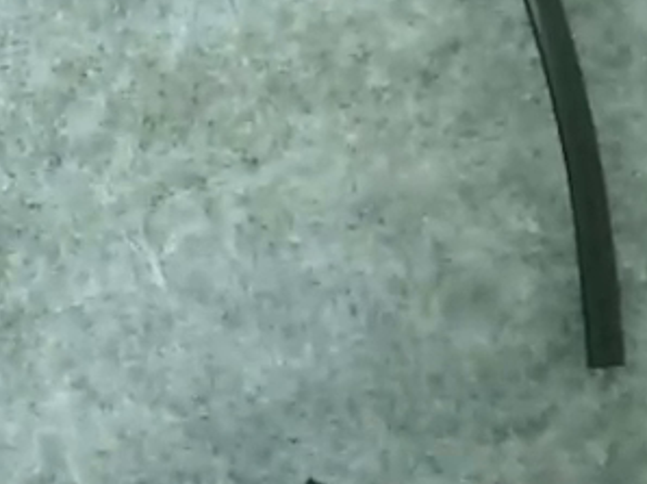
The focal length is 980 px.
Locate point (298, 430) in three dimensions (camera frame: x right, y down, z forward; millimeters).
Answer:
(-4, 29, 149)

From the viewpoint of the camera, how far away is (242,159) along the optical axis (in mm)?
159

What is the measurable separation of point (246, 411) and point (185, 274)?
24 millimetres

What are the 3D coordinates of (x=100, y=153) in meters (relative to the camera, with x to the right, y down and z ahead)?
(-0.036, -0.014, 0.159)

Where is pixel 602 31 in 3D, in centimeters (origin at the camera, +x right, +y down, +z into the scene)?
(4.4, -3.3, 16.4)

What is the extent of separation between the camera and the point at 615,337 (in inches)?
5.90

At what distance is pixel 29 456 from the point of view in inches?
5.81

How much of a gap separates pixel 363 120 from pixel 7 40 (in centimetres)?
6.0

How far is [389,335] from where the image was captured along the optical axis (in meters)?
0.152

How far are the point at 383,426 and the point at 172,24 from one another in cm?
7.4

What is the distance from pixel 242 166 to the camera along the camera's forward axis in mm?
159

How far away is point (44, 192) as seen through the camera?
6.21 inches

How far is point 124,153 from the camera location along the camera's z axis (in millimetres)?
159

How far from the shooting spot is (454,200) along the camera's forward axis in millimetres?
157

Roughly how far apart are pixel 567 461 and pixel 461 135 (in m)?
0.053

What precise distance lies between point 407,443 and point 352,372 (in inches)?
0.54

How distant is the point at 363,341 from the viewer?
15.2 centimetres

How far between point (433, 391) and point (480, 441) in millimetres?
10
